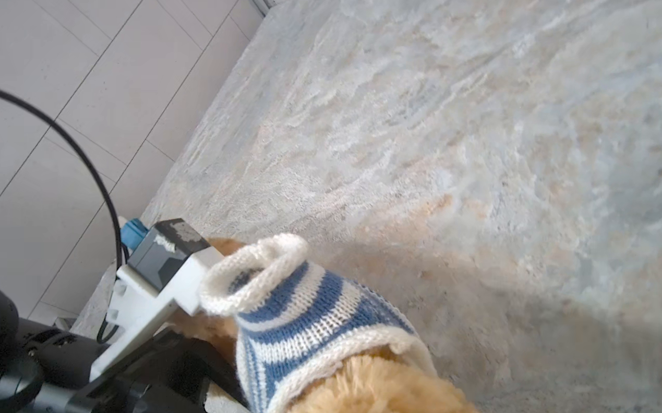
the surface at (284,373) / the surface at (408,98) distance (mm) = 330
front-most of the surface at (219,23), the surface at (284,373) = surface at (284,373)
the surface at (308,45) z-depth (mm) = 604
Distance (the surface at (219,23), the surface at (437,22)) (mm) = 533
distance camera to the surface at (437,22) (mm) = 431
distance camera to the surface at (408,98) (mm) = 390
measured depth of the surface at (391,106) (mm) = 399
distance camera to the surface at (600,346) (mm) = 181
